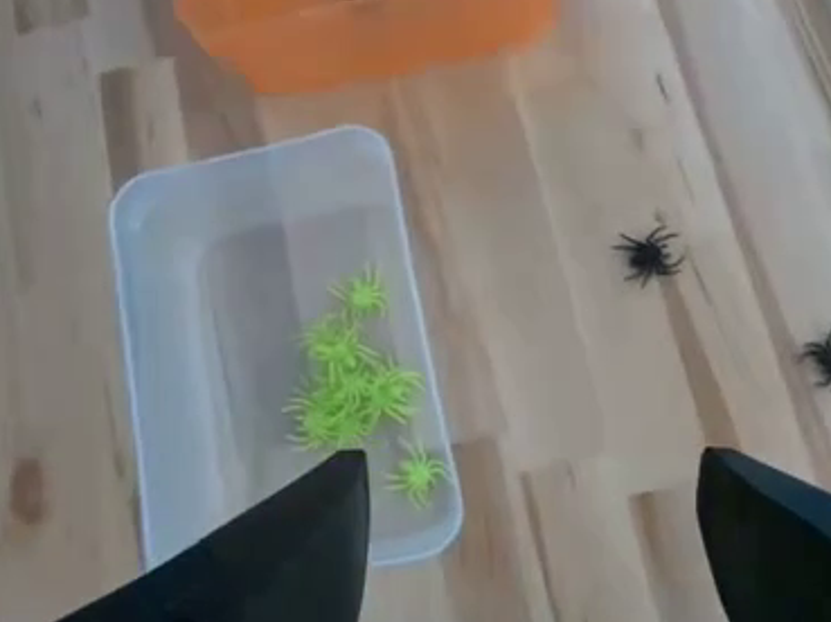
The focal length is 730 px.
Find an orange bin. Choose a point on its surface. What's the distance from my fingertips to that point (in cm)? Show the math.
Where the fingertips would meet: at (547, 478), depth ≈ 10.9 cm
Orange bin: at (309, 30), depth ≈ 34.7 cm
Ahead = object depth − fingertip depth = 34.7 − 10.9 = 23.8 cm
Right of the fingertips ≈ -9.0 cm
Down from the fingertips ≈ -17.3 cm
Distance = √(ahead² + right² + down²) = √(23.8² + (-9.0)² + (-17.3)²) = 30.8 cm
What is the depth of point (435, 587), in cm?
34.1
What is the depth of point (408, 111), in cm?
39.2
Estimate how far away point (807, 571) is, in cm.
7.8
